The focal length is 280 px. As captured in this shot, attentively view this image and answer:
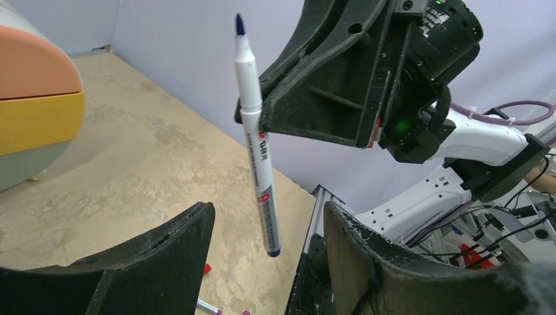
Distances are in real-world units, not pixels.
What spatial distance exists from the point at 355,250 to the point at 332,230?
0.034m

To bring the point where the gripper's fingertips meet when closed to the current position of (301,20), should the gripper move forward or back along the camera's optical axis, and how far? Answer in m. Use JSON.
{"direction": "forward", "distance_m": 0.019}

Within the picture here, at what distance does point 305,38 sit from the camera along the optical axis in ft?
0.510

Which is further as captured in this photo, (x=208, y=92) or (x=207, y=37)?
(x=208, y=92)

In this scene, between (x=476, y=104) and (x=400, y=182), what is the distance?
0.860 ft

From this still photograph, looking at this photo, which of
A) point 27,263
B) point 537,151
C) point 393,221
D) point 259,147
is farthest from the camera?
point 393,221

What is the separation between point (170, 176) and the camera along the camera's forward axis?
1.891 feet

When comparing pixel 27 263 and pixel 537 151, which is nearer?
pixel 27 263

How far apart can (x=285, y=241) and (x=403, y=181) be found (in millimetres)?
377

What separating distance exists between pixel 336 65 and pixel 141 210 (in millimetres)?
450

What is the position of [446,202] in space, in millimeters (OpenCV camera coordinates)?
(272, 69, 464)

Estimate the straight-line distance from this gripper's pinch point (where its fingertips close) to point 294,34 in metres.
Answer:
0.098

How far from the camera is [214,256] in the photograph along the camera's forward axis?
0.500 m

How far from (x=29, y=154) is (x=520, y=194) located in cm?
95.4

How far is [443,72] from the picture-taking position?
25.2 centimetres

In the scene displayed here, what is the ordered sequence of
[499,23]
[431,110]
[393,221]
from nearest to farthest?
1. [431,110]
2. [393,221]
3. [499,23]

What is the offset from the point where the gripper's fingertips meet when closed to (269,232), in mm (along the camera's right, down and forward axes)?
(0, 16, 8)

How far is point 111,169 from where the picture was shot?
510 mm

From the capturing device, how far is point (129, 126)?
0.610 m

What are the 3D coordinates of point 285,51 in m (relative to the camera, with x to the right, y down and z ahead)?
(0.002, -0.058, 0.150)

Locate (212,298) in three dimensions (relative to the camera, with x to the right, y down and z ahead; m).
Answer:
(-0.111, 0.219, 0.446)

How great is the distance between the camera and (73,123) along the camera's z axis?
0.382 metres

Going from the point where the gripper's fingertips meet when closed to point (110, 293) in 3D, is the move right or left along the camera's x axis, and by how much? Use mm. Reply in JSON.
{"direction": "left", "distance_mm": 29}

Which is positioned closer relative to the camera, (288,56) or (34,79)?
(288,56)

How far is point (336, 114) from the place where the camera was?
169 millimetres

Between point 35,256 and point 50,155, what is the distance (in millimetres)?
134

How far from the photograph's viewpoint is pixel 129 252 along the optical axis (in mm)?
79
